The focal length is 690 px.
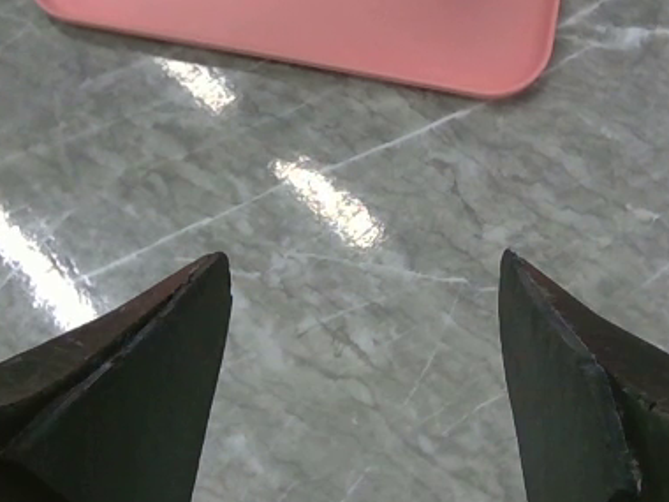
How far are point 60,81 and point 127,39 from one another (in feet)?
0.15

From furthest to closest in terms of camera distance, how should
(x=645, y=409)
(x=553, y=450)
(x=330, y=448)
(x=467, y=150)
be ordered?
(x=467, y=150) > (x=330, y=448) > (x=553, y=450) > (x=645, y=409)

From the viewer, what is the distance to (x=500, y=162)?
0.36 m

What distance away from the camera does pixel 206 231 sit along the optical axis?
1.224 ft

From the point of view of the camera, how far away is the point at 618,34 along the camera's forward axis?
14.53 inches

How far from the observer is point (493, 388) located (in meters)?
0.34

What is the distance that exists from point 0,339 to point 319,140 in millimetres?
194

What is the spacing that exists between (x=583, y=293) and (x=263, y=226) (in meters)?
0.17

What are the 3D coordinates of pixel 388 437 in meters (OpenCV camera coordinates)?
(0.026, 0.089, 0.341)

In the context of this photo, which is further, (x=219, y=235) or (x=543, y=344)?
(x=219, y=235)

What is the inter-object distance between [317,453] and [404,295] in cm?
8.7

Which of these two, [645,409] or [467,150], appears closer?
[645,409]

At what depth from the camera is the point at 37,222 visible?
0.39 m

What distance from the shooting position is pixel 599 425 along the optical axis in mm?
76

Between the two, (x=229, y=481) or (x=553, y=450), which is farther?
(x=229, y=481)

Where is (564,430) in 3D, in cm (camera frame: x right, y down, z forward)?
(3.0, 2.4, 9.2)

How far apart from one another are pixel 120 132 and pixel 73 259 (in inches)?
2.90

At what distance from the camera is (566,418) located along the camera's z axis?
0.297ft

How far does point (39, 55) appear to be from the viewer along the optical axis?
40.8 cm

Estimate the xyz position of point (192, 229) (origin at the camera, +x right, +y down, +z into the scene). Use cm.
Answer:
(-7.5, -1.2, 37.4)

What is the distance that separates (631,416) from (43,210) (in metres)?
0.37

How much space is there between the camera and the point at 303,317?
357mm

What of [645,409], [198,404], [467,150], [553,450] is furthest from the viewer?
[467,150]
